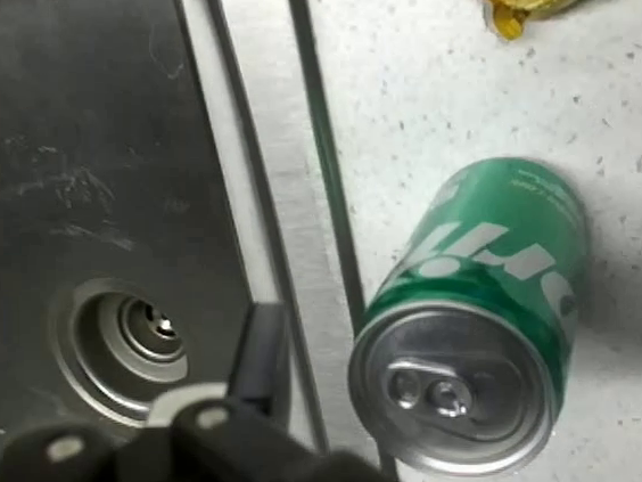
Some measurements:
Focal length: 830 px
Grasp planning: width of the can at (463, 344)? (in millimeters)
53
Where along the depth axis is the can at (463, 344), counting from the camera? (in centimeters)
20.4
